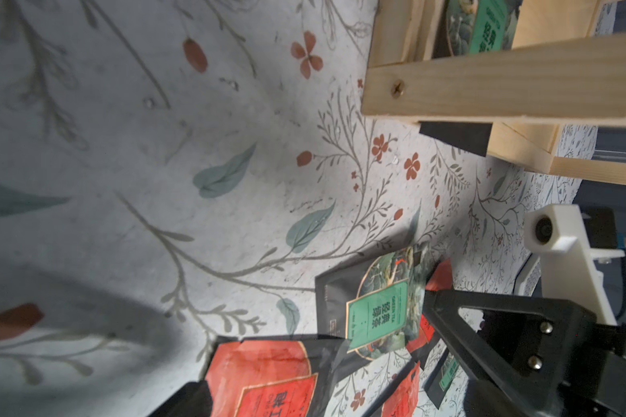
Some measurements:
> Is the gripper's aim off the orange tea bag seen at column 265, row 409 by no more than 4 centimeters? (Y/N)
N.
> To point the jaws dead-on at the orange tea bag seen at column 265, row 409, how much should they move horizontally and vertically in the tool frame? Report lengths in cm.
Left: 3.6 centimeters; down: 5.0 centimeters.
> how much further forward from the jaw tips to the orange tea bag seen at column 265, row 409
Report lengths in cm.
2.7 centimeters.
